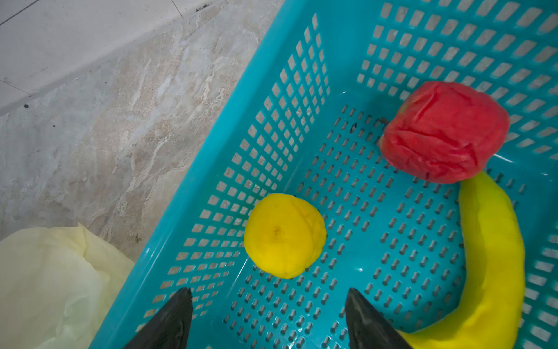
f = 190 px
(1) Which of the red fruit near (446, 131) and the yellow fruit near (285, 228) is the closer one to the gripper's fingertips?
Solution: the yellow fruit
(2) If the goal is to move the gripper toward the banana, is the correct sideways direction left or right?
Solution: right
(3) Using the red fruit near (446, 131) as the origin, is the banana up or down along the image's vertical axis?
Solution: down
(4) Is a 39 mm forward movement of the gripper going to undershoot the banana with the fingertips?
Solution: no
